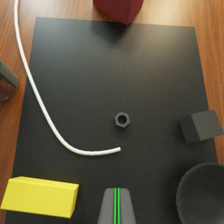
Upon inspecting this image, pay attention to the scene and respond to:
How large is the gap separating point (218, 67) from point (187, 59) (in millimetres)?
69

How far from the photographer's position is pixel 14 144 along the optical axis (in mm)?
283

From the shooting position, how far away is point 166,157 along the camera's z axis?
0.30 m

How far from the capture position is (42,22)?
355 millimetres

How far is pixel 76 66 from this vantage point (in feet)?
1.09

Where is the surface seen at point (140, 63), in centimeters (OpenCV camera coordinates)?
(6.1, -10.2, 34.6)

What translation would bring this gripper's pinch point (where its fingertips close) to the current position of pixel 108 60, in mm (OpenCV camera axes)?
(-10, -160, 226)

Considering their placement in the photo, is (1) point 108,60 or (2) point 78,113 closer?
(2) point 78,113

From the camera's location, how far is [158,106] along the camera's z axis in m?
0.32

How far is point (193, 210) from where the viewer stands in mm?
272

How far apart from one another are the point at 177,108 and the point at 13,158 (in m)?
0.31

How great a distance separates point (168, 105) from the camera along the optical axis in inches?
12.79

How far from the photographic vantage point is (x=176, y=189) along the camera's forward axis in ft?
0.93

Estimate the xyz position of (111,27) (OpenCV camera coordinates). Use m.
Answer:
(-0.002, -0.186, 0.365)

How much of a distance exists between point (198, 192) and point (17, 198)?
0.926 ft

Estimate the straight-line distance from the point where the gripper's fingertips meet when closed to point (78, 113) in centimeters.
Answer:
20.8

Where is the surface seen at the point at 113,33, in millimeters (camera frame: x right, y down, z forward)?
(3, -173, 362)

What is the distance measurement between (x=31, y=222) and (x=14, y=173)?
0.08m

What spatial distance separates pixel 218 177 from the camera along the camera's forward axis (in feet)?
0.92

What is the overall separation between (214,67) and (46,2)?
1.309 feet

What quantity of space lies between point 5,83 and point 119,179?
245mm
